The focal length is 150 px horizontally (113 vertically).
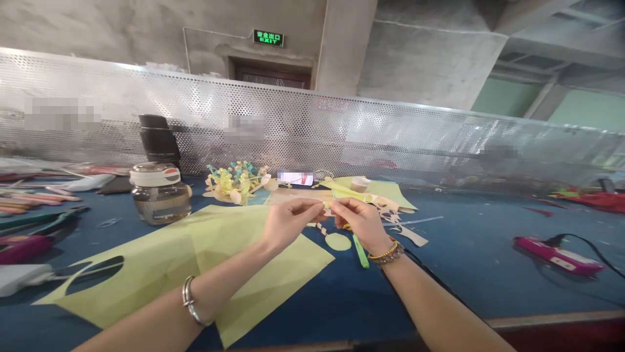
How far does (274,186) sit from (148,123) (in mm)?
487

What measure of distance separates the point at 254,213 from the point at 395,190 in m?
0.592

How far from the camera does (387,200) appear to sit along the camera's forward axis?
50.5 cm

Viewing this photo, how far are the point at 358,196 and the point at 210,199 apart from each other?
496 millimetres

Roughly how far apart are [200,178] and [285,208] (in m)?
0.592

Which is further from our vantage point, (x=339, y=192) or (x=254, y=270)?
(x=339, y=192)

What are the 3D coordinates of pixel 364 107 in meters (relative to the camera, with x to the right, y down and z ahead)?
(0.202, -0.373, 0.631)

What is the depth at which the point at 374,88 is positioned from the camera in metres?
2.013

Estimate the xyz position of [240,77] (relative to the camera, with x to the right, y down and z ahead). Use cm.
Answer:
(-90.1, -157.2, 185.4)

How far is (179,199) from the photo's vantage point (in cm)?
36.8

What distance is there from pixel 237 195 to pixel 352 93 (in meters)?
1.957

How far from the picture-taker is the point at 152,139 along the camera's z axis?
1.722 ft

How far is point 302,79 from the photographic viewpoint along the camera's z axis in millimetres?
1888

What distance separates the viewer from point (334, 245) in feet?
1.065

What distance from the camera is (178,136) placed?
595mm

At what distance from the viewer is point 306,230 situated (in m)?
0.367

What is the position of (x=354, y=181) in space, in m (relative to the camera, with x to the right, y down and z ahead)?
(0.151, 0.030, 0.596)

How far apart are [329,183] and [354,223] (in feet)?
1.435

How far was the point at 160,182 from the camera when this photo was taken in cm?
32.7
